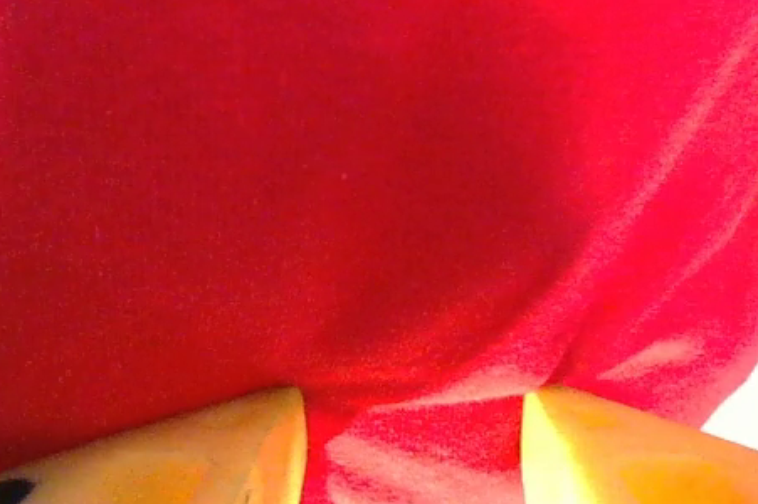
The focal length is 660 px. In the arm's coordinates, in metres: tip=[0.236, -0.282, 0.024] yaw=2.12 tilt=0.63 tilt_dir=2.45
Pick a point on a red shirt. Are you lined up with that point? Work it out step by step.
Red shirt: at (368, 21)
Spot straight below the gripper: (409, 377)
Error right in the picture ≈ -0.006 m
Error up in the picture ≈ 0.050 m
Picture right, in the arm's axes = (cos(yaw), sin(yaw)) = (cos(2.12), sin(2.12)) = (-0.522, 0.853)
Picture up, in the arm's axes = (-sin(yaw), cos(yaw)) = (-0.853, -0.522)
Move = error right * picture right + error up * picture up = -0.006 * (-0.522, 0.853) + 0.050 * (-0.853, -0.522) = (-0.040, -0.031) m
New position = tip + move = (0.236, -0.282) + (-0.040, -0.031) = (0.196, -0.313) m
Distance to move = sqrt((-0.040)^2 + (-0.031)^2) = 0.051 m
Lined up (within 0.02 m)? 0.051 >= 0.02, so no
